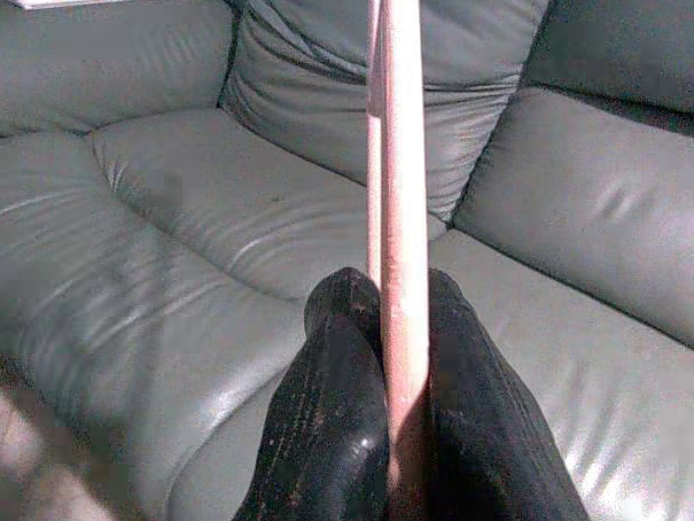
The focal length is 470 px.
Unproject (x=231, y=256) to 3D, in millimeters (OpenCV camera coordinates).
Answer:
(-139, -5, 559)

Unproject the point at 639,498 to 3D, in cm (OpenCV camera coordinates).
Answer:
(25.1, 20.4, 39.5)

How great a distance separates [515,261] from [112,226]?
20.57 inches

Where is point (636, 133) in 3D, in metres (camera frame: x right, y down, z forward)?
(0.368, -0.161, 0.582)

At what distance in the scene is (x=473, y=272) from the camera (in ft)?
1.980

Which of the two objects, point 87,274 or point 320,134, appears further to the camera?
point 320,134

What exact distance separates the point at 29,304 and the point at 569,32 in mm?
723

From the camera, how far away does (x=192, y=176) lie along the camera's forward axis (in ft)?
2.171

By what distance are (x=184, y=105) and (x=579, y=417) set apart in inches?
30.40

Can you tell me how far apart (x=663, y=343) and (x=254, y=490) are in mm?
622

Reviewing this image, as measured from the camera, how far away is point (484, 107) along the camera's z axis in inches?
26.66

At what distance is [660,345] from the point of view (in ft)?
1.754

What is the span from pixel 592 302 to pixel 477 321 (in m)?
0.586

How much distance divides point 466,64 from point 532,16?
4.07 inches

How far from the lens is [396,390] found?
0.065 m

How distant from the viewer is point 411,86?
0.245 ft

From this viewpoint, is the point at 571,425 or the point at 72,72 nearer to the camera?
the point at 571,425

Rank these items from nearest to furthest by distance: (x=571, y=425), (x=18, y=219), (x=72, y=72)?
(x=571, y=425)
(x=18, y=219)
(x=72, y=72)

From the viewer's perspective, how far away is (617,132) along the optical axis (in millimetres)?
590

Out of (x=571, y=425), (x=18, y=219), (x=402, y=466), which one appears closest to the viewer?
(x=402, y=466)

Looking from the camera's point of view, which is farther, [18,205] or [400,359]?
[18,205]

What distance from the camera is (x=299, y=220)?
2.047 ft

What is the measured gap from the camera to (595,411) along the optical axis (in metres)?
0.450
